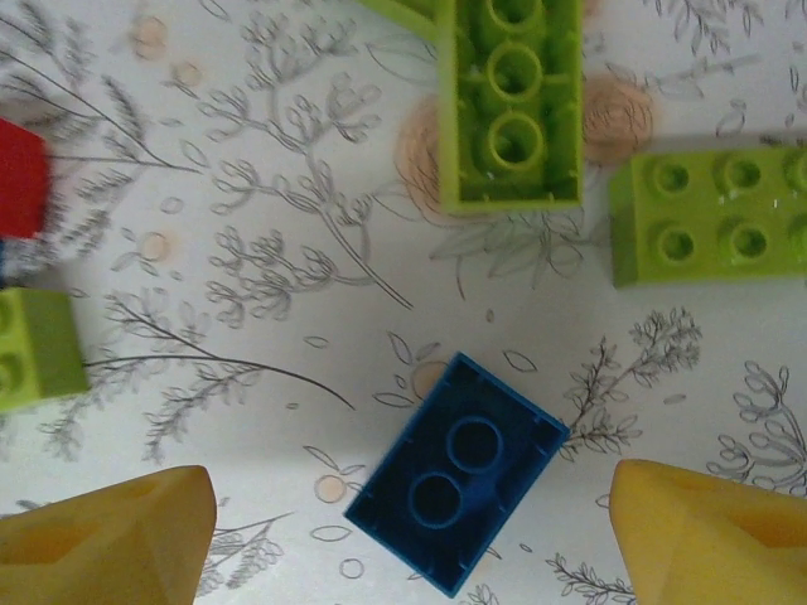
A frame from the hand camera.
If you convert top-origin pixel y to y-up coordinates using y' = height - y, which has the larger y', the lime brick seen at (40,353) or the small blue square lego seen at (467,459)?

the lime brick

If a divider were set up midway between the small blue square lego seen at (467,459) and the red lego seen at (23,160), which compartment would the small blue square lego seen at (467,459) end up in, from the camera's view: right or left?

right

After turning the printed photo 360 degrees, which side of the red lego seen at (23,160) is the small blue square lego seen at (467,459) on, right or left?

right

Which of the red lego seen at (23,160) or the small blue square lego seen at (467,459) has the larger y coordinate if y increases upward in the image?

the red lego

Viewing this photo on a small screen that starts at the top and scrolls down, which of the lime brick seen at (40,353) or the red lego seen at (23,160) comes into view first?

the red lego

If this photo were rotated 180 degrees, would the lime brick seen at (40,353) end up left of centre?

no

